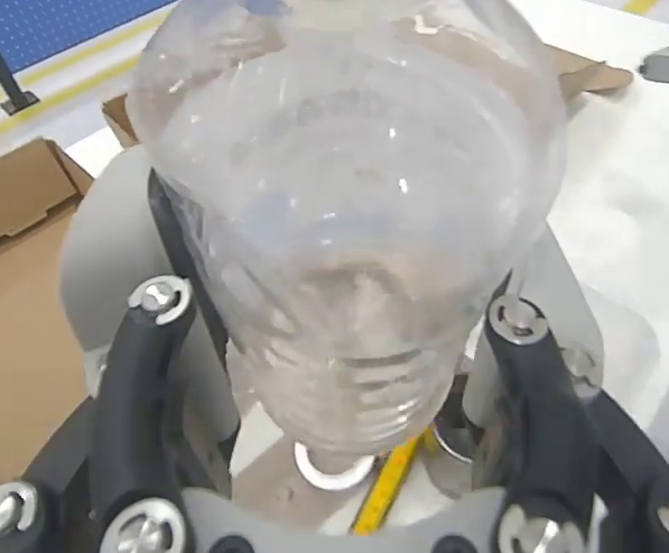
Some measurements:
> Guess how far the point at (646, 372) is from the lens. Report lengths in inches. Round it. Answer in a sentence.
The camera sees the point at (646, 372) at a depth of 15 inches.
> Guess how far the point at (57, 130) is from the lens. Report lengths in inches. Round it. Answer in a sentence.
The camera sees the point at (57, 130) at a depth of 77 inches.
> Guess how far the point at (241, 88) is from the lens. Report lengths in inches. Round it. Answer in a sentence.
The camera sees the point at (241, 88) at a depth of 3 inches.
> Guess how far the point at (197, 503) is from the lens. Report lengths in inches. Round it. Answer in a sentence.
The camera sees the point at (197, 503) at a depth of 3 inches.
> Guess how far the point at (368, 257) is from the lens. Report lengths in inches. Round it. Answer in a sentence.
The camera sees the point at (368, 257) at a depth of 3 inches.
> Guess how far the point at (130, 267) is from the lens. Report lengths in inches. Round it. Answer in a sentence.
The camera sees the point at (130, 267) at a depth of 4 inches.
